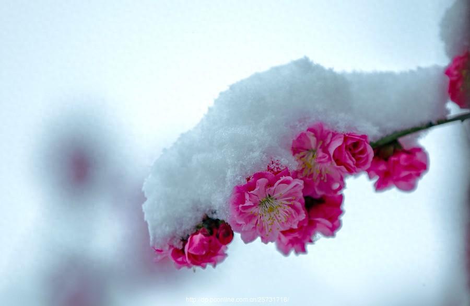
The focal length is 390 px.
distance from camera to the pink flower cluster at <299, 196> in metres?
The range from the camera to the pink flower cluster at <299, 196> is 0.147 m.
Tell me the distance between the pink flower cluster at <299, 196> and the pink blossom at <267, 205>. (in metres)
Straight-line distance, the pink flower cluster at <299, 196> to the pink blossom at <267, 205>: 0.013 m.
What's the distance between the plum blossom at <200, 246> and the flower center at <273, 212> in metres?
The actual distance between the plum blossom at <200, 246> and the flower center at <273, 212> is close to 0.030 m.
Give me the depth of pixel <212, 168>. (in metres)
The distance from the camera to pixel <212, 168> is 0.156 m.
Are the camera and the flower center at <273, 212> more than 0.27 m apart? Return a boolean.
False
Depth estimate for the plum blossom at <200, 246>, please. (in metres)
The plum blossom at <200, 246> has a depth from the camera of 0.147 m.
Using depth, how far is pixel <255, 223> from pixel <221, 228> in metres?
The distance of pixel <255, 223> from pixel <221, 228> is about 0.016 m.
